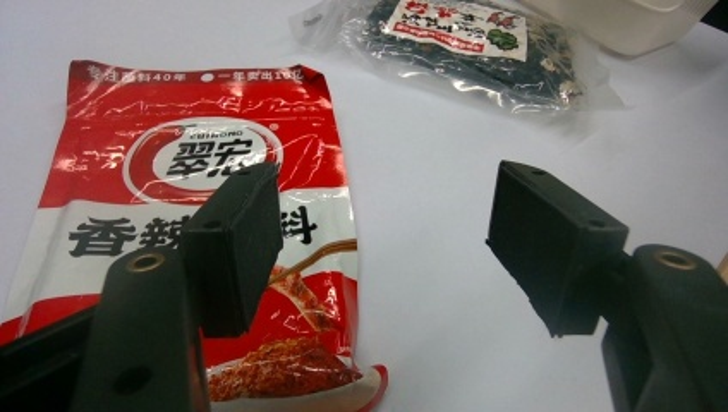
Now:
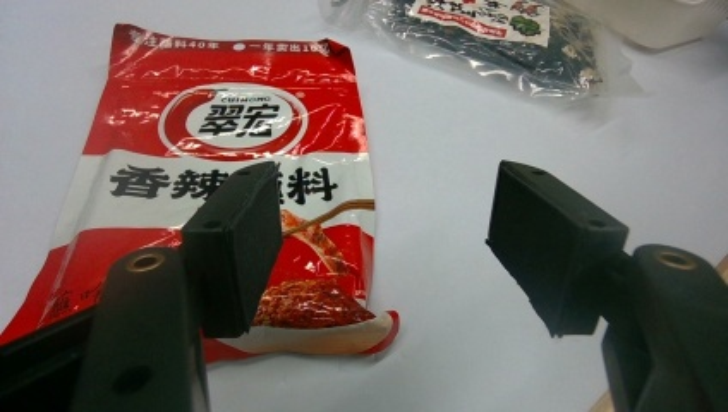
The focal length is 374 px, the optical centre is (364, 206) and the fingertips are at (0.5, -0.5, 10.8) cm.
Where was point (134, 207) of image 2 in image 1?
[95, 268]
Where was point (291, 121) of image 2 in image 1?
[265, 156]
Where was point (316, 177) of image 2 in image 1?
[294, 218]
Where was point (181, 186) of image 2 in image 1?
[148, 238]
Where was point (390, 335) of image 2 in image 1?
[379, 392]
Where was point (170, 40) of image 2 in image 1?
[134, 74]
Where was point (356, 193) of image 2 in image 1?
[336, 234]
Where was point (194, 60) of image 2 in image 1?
[160, 95]
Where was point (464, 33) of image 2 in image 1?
[441, 50]
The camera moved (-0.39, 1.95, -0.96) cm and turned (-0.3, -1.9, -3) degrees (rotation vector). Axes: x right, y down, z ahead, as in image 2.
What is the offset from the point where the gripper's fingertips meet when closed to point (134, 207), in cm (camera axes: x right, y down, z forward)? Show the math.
Match in image 1: (95, 268)
Lens distortion: small
Without the rotation = (95, 268) rotated by (0.3, 1.9, 3) degrees = (111, 251)
Shift in y = 251 - 207 = 44 px
Pixels from centre = 251 - 206 = 45 px
Depth = (focal length * move down - pixels from centre * move ahead) / shift = (374 * 1.95 - 45 * (-0.96)) / 44 = (729.3 - (-43.2)) / 44 = 772.5 / 44 = 17.6 cm
Right of the camera = (x - centre x) * depth / focal length = (134 - 364) * 17.6 / 374 = -10.8 cm
Down from the camera = (y - centre y) * depth / focal length = (207 - 206) * 17.6 / 374 = 0.0 cm
From the fingertips = (right, down, depth) - fingertips = (-10.8, 0.0, 17.6) - (0.5, -0.5, 10.8) = (-11.3, 0.5, 6.8) cm
Between the fingers? no
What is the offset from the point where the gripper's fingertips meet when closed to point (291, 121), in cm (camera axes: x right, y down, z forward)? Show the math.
Match in image 1: (265, 156)
Lens distortion: small
Without the rotation = (265, 156) rotated by (0.3, 1.9, 3) degrees = (281, 150)
Shift in y = 150 - 121 = 29 px
Pixels from centre = 150 - 206 = -56 px
Depth = (focal length * move down - pixels from centre * move ahead) / shift = (374 * 1.95 - (-56) * (-0.96)) / 29 = (729.3 - 53.76) / 29 = 675.54 / 29 = 23.3 cm
Right of the camera = (x - centre x) * depth / focal length = (291 - 364) * 23.3 / 374 = -4.5 cm
Down from the camera = (y - centre y) * depth / focal length = (121 - 206) * 23.3 / 374 = -5.3 cm
From the fingertips = (right, down, depth) - fingertips = (-4.5, -5.3, 23.3) - (0.5, -0.5, 10.8) = (-5.0, -4.8, 12.5) cm
Between the fingers? no
